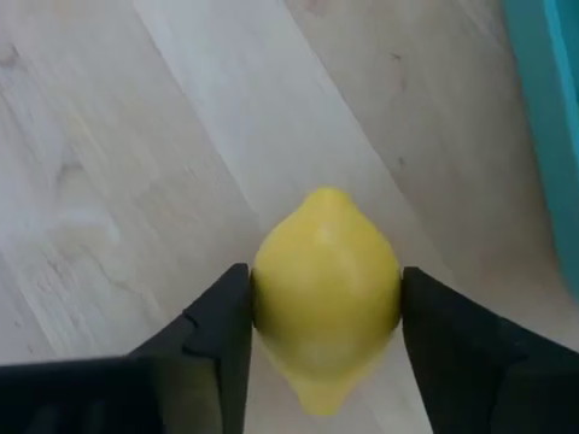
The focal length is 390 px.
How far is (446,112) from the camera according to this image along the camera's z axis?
12.5 centimetres

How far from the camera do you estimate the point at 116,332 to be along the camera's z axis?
144mm

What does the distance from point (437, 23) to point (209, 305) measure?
113 millimetres

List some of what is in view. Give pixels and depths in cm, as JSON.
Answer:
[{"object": "yellow lemon", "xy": [328, 295], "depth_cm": 9.0}]

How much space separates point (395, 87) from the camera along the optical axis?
0.128m

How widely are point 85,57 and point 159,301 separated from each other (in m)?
0.094

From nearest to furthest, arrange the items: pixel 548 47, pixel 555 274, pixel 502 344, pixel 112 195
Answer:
pixel 502 344, pixel 548 47, pixel 555 274, pixel 112 195

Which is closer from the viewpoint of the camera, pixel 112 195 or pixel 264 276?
pixel 264 276

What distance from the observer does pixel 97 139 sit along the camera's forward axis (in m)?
0.145

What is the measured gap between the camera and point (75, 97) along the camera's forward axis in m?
0.146

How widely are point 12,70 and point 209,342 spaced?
147mm

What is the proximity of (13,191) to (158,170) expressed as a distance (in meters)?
0.059

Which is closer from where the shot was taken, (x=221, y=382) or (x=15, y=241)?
(x=221, y=382)

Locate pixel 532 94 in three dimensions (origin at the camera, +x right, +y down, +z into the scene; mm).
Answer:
(68, -34, 106)

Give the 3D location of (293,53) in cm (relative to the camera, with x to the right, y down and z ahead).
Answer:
(0.1, -5.6, 13.3)

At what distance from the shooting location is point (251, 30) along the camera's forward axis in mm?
135

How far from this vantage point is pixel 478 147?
12.3 cm

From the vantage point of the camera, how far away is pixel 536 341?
64 mm
